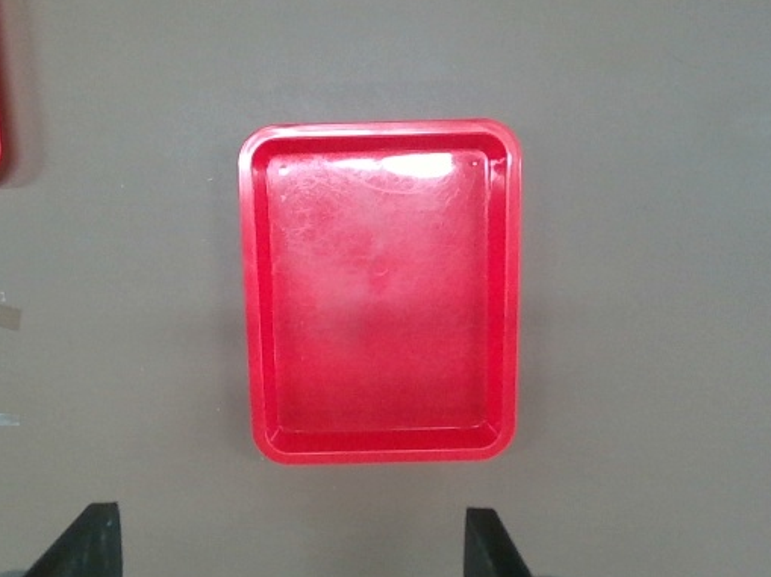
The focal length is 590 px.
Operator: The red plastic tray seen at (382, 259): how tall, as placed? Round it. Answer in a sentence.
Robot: It stands 3 centimeters high.
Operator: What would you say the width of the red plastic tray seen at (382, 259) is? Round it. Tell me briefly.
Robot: About 26 centimeters, judging by the image.
